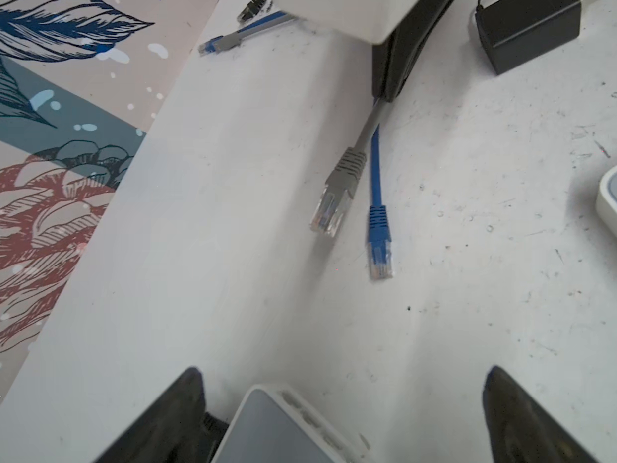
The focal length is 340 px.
### I need to line up with the switch at (x=277, y=446). How far sideways?
Options: 3.0 centimetres to the left | 3.0 centimetres to the right
3.0 centimetres to the left

### Should the arm shift up or down, in the image from its camera, to be aimed at the switch at (x=277, y=446)?
Options: down | up
down

### What depth would a depth sensor at the camera report for the switch at (x=277, y=446)?
Options: 26.2 centimetres | 17.0 centimetres
17.0 centimetres

